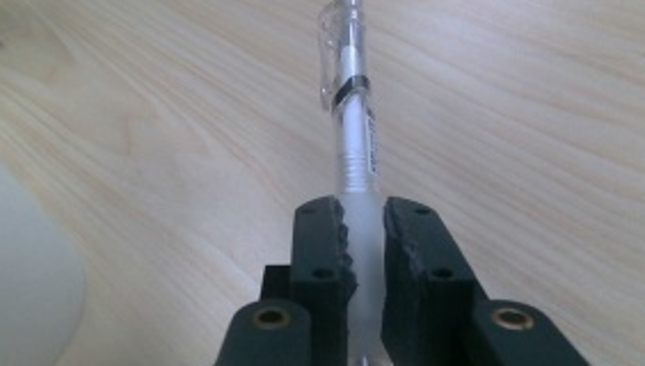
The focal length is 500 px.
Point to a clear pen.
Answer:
[353,131]

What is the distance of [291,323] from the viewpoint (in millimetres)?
67

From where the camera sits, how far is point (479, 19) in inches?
10.15

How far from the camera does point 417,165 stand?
0.200m

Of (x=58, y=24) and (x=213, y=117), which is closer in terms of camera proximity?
(x=213, y=117)

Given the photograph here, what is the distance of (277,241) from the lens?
0.599 feet

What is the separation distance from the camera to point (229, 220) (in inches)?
7.51

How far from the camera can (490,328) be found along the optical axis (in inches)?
2.63

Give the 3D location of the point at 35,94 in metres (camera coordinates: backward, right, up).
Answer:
(-0.256, -0.148, 0.045)

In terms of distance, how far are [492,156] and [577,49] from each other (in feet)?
0.268

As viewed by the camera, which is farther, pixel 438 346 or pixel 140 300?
pixel 140 300

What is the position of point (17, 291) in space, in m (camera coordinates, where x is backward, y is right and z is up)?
(-0.142, -0.089, -0.032)

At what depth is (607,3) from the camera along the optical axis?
0.841ft

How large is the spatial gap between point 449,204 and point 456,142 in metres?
0.032

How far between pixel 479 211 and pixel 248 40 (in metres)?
0.154

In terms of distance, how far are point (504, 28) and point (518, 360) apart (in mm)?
224

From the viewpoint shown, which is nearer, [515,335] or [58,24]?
[515,335]

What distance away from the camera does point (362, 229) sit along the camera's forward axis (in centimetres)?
9.7
